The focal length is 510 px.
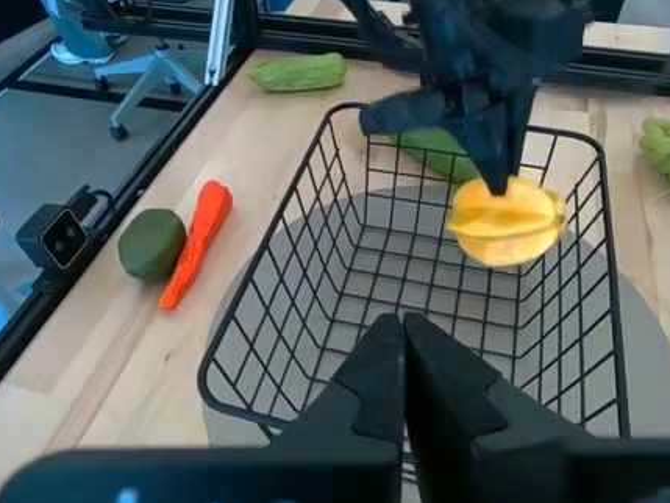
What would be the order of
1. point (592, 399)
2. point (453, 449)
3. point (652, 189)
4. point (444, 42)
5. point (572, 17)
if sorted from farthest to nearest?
point (652, 189) > point (592, 399) > point (444, 42) > point (572, 17) > point (453, 449)

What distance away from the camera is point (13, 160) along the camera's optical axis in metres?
2.006

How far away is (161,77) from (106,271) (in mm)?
1980

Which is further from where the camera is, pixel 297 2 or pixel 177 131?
pixel 297 2

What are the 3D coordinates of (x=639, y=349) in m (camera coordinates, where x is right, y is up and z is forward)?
(0.251, -0.080, 0.401)

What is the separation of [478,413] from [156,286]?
1.480 feet

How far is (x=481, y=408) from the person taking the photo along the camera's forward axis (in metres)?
0.065

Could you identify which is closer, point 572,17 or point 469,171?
point 572,17

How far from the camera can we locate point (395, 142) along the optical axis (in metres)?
0.589

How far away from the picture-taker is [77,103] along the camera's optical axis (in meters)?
2.241

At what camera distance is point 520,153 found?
37.5cm

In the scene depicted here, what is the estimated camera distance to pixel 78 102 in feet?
7.383

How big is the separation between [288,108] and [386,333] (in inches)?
23.59

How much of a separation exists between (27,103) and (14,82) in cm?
23.3

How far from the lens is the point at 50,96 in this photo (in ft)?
7.555

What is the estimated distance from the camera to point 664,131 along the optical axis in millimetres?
517

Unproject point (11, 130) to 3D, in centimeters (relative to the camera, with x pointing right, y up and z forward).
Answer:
(-135.4, 50.9, 214.3)

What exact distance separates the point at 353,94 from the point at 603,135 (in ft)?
1.034

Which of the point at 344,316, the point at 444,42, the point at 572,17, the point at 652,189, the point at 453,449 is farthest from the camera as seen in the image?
the point at 652,189

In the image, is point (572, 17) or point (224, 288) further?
point (224, 288)

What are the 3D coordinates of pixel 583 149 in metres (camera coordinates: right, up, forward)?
(0.289, 0.119, 0.569)

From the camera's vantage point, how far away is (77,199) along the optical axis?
0.497m

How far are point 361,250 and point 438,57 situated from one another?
215mm
